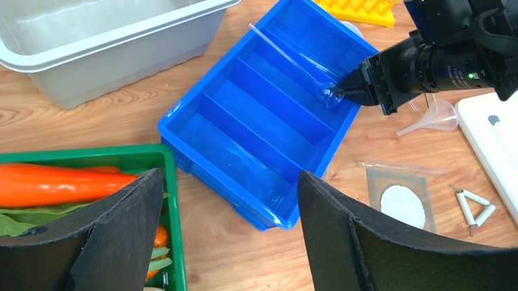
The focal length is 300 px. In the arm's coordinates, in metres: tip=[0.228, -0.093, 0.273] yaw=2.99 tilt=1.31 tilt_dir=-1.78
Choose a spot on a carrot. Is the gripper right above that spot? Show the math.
Carrot: at (39, 183)
Going straight down, the gripper lands at: (183, 232)
Error right in the picture: about -0.152 m
Error up in the picture: about 0.031 m
Picture right, in the arm's axes = (cos(yaw), sin(yaw)) = (cos(2.99), sin(2.99)) = (-0.989, 0.151)
Picture up, in the arm's axes = (-sin(yaw), cos(yaw)) = (-0.151, -0.989)
Move = error right * picture right + error up * picture up = -0.152 * (-0.989, 0.151) + 0.031 * (-0.151, -0.989) = (0.146, -0.054) m
New position = tip + move = (0.228, -0.093) + (0.146, -0.054) = (0.374, -0.147) m
Distance to move = sqrt(0.146^2 + (-0.054)^2) = 0.156 m
Lined up (within 0.02 m)? 0.156 >= 0.02, so no
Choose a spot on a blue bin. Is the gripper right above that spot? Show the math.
Blue bin: at (173, 127)
Going straight down, the gripper lands at: (183, 232)
Error right in the picture: about -0.027 m
Error up in the picture: about 0.122 m
Picture right, in the arm's axes = (cos(yaw), sin(yaw)) = (cos(2.99), sin(2.99)) = (-0.989, 0.151)
Picture up, in the arm's axes = (-sin(yaw), cos(yaw)) = (-0.151, -0.989)
Move = error right * picture right + error up * picture up = -0.027 * (-0.989, 0.151) + 0.122 * (-0.151, -0.989) = (0.008, -0.125) m
New position = tip + move = (0.228, -0.093) + (0.008, -0.125) = (0.236, -0.218) m
Distance to move = sqrt(0.008^2 + (-0.125)^2) = 0.125 m
Lined up (within 0.02 m)? 0.125 >= 0.02, so no
